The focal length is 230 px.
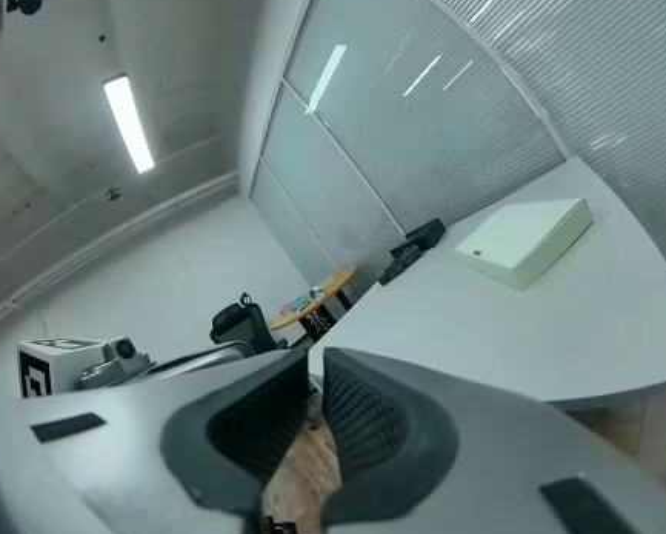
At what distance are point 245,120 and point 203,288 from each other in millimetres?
2152

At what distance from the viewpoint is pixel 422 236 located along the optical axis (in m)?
1.024

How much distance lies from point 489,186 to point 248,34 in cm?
213.0

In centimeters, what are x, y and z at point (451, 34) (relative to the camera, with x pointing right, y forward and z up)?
(52.2, 61.9, 93.8)

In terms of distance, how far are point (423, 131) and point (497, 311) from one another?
0.992m

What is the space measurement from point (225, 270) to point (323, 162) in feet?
6.858

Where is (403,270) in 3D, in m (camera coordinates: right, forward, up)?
(0.313, 1.019, -0.018)

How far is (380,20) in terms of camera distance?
2.415ft

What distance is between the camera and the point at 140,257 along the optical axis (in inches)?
102.60

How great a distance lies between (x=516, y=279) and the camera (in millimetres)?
394

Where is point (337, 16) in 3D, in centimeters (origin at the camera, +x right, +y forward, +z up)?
(4.6, 82.8, 135.7)

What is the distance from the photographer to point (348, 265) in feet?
7.469

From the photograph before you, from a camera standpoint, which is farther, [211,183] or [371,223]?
[211,183]

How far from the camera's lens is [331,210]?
6.450 feet

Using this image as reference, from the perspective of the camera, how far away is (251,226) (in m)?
3.179

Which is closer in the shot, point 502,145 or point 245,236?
point 502,145

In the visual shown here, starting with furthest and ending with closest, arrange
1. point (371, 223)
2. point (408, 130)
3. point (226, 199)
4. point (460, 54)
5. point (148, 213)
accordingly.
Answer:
point (226, 199)
point (148, 213)
point (371, 223)
point (408, 130)
point (460, 54)

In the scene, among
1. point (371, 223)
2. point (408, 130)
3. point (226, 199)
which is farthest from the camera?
point (226, 199)

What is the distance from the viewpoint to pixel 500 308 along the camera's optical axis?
16.27 inches

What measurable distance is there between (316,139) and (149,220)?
2.438 metres

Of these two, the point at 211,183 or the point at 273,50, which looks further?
the point at 211,183

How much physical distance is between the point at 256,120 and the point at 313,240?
1.387 meters

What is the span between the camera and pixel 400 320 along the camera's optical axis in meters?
0.668
